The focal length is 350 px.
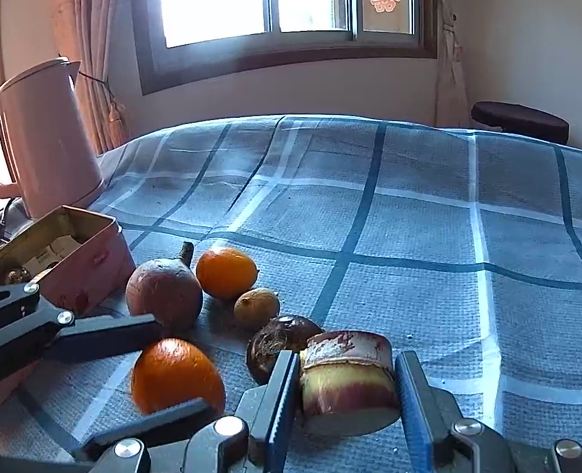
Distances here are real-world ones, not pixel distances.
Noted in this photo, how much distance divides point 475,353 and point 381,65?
1911 millimetres

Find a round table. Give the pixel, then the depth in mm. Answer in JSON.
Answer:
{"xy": [536, 289], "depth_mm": 196}

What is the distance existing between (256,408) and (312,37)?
1724 millimetres

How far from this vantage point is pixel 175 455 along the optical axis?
0.070m

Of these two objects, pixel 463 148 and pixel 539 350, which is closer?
pixel 539 350

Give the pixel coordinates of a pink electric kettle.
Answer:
(41, 139)

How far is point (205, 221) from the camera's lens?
0.339 m

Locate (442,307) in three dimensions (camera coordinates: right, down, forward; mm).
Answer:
(94, 44, 198)

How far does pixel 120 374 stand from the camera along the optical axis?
0.183 meters

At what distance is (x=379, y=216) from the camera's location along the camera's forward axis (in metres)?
0.302

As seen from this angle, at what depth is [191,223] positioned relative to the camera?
1.120ft

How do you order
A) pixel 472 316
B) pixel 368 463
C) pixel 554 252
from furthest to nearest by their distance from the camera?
1. pixel 554 252
2. pixel 472 316
3. pixel 368 463

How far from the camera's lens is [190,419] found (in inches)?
4.27

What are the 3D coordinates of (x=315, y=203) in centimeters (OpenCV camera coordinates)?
(2.3, -3.1, 33.0)

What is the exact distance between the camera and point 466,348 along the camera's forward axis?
6.48 inches

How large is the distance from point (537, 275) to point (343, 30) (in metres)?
1.770

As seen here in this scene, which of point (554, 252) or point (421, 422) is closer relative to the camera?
point (421, 422)

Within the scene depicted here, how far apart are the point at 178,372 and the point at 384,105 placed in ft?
6.533

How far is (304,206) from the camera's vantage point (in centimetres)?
33.0
